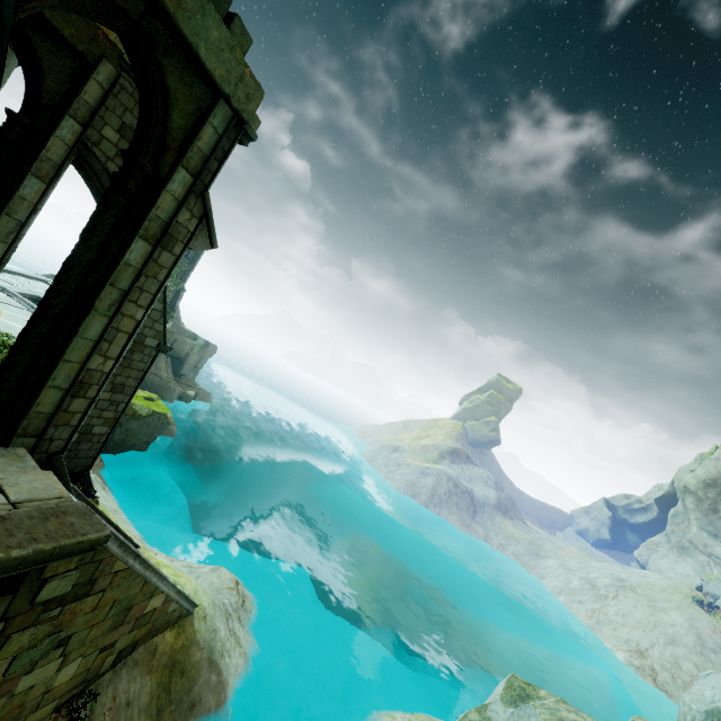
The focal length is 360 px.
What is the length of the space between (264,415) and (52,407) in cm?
7181

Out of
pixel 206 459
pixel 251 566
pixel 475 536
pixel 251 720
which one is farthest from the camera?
pixel 475 536

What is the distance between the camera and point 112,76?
26.8 feet

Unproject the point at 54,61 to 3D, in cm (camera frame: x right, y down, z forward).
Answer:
(-629, -615, 742)

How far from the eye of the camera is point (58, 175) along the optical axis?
8.09 metres

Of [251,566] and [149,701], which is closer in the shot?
[149,701]

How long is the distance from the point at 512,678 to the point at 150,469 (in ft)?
65.2

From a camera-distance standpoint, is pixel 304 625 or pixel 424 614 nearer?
pixel 304 625

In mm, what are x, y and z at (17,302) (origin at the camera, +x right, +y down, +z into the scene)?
(-14370, -2430, 15102)

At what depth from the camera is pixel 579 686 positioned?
2575 centimetres

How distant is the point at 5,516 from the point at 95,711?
5.45 metres

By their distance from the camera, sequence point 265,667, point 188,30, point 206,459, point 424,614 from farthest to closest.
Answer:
point 206,459 → point 424,614 → point 265,667 → point 188,30

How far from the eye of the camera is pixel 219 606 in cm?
1070

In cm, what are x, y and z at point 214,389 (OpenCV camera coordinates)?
(-3235, 637, 7994)

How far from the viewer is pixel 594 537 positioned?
5778 centimetres

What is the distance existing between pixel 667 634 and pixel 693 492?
22387 mm

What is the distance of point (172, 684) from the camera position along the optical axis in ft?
27.1

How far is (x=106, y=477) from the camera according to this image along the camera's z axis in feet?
52.6

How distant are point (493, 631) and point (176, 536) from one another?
26886mm

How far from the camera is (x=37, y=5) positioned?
14.2ft

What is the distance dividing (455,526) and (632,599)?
16.5m

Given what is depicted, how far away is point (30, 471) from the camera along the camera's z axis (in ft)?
18.5

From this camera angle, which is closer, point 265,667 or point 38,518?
point 38,518
